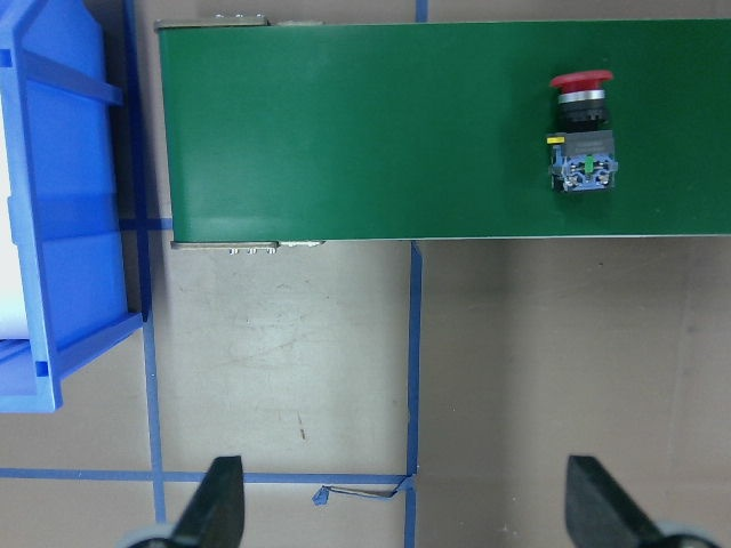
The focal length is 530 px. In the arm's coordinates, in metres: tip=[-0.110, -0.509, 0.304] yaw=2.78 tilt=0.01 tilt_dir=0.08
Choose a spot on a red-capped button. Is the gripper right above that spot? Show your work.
Red-capped button: pixel (585, 80)
Where the gripper would land: (388, 299)
Error right in the image ≈ 0.134 m
Error up in the image ≈ 0.162 m
Image right, in the arm's axes = (cos(yaw), sin(yaw)) = (cos(2.78), sin(2.78)) = (-0.935, 0.354)
Image up, in the arm's axes = (-sin(yaw), cos(yaw)) = (-0.354, -0.935)
Move = error right × image right + error up × image up = 0.134 × (-0.935, 0.354) + 0.162 × (-0.354, -0.935) = (-0.183, -0.104) m
Target = tip + move = (-0.110, -0.509) + (-0.183, -0.104) = (-0.293, -0.613) m
Length of the move = √((-0.183)² + (-0.104)²) = 0.210 m
Lined up (within 0.02 m)? 0.210 ≥ 0.02, so no
